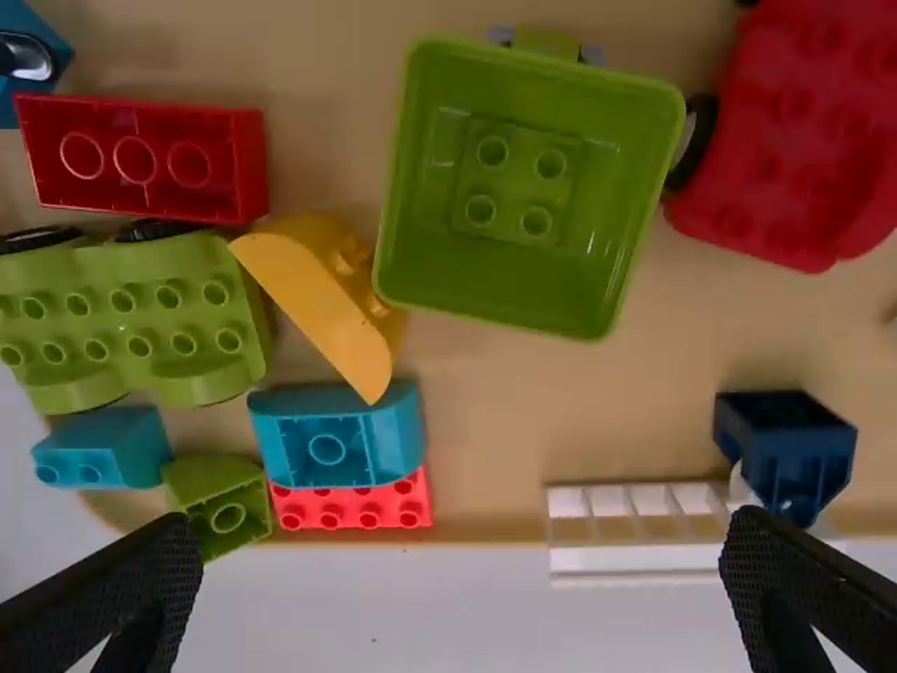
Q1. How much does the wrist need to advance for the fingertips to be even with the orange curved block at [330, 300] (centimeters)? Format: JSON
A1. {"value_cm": 8.1}

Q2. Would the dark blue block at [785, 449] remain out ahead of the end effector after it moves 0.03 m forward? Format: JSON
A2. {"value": true}

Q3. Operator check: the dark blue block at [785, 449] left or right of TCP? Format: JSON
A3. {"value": "right"}

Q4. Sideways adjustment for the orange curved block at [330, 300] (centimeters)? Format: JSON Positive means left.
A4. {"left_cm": 3.9}

